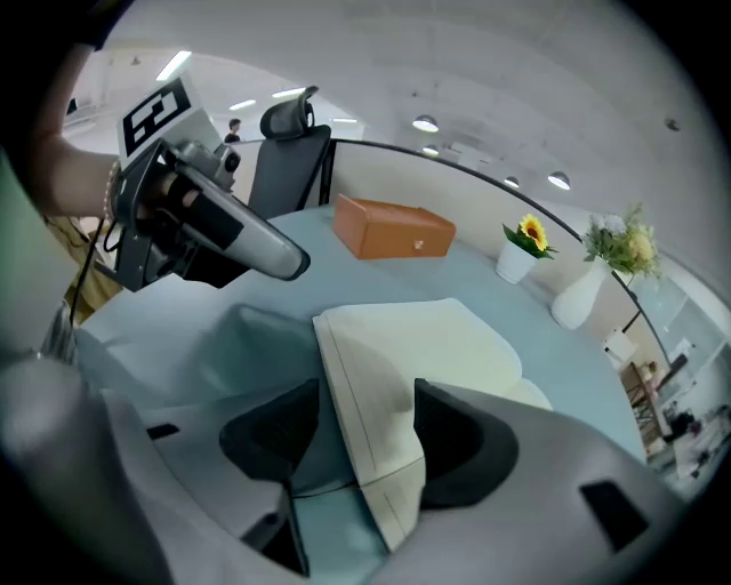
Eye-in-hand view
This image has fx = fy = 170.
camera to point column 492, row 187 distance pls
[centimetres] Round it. Estimated at 44 centimetres.
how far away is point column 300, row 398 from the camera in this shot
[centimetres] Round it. Maybe 7 centimetres.
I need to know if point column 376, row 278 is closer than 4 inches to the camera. no
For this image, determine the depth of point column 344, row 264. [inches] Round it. Around 10 inches.
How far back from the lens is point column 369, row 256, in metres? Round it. Maybe 0.29 metres.
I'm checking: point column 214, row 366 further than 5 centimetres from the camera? yes
